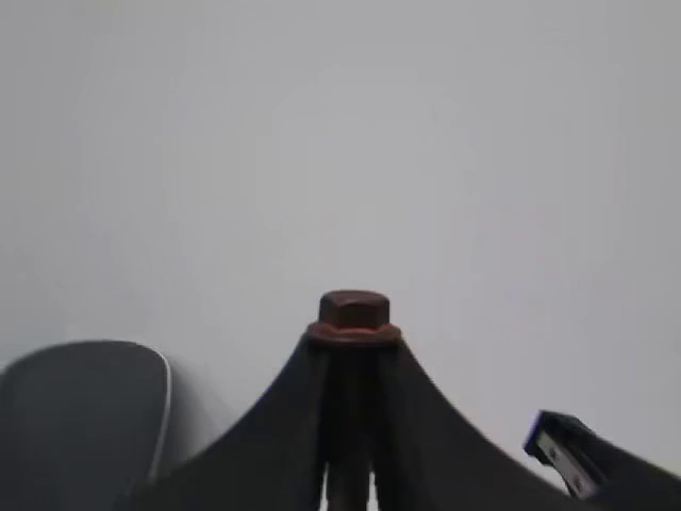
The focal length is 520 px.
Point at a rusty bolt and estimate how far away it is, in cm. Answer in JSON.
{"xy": [353, 311], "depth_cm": 10.4}
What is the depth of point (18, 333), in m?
1.149
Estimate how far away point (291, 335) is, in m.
0.810
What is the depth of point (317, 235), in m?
0.773
